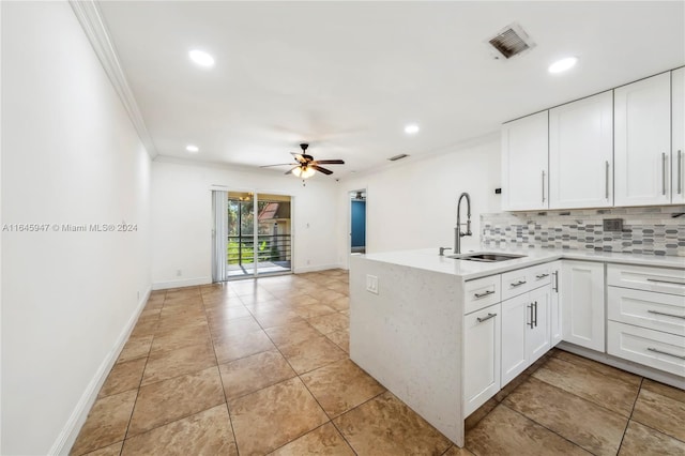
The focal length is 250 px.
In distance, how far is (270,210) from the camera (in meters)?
6.56

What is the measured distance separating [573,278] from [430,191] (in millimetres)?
2540

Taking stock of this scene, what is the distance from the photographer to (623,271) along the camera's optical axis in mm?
2072

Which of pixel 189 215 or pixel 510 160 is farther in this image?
pixel 189 215

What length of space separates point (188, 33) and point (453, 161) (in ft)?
12.6

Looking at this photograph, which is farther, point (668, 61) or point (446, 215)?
point (446, 215)

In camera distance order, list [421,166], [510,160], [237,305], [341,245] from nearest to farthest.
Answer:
[510,160] → [237,305] → [421,166] → [341,245]

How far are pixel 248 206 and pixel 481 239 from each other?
500 cm

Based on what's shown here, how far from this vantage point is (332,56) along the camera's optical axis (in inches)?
76.9

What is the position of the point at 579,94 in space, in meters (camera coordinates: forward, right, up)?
(2.50, 2.41, 1.36)

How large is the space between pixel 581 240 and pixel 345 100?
3069 mm

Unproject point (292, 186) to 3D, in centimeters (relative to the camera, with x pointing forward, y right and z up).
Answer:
(631, -128, 106)

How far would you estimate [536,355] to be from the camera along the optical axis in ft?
6.70

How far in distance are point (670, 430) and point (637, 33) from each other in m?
2.60

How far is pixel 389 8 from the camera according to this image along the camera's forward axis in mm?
1518

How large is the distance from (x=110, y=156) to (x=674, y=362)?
16.0ft

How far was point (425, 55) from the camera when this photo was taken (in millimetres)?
1942

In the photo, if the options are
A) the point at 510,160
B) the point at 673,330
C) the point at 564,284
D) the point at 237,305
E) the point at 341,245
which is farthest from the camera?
the point at 341,245

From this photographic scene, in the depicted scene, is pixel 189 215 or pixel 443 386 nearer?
pixel 443 386

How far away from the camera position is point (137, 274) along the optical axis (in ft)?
10.8

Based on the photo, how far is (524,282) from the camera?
1881 millimetres

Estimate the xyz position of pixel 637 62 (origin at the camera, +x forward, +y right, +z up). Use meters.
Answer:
(2.01, 2.41, 1.35)

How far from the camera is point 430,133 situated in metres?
3.61
